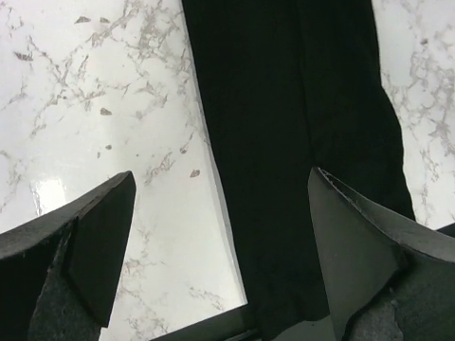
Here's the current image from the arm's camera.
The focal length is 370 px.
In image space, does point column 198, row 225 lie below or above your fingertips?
below

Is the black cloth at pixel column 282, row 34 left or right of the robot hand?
right

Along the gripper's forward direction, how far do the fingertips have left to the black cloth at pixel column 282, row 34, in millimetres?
roughly 262 millimetres

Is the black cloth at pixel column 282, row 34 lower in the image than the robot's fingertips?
no

